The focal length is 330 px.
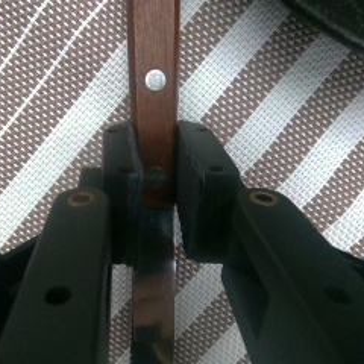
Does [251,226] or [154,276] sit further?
[154,276]

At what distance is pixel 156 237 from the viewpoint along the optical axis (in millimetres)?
95

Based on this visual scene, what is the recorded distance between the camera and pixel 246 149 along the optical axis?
0.356 feet

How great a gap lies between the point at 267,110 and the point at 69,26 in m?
0.07

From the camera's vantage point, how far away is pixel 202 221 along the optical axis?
80 millimetres

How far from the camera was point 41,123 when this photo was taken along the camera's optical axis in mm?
98

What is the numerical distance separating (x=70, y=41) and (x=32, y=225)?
0.06 m

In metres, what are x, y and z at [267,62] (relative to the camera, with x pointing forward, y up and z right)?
(0.107, 0.037, 0.026)

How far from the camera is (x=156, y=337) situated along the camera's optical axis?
99mm

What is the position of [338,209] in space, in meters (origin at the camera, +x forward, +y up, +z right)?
(0.117, -0.009, 0.051)

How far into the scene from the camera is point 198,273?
11.3 cm

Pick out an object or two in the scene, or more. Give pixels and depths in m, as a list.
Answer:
- knife (155, 83): 0.088 m

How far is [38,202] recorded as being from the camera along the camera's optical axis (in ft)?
0.33

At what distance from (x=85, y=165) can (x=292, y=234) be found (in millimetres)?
64

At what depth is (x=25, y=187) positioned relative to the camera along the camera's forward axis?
0.328 feet

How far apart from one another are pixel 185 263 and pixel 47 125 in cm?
6.4

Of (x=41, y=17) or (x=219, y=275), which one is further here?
(x=219, y=275)
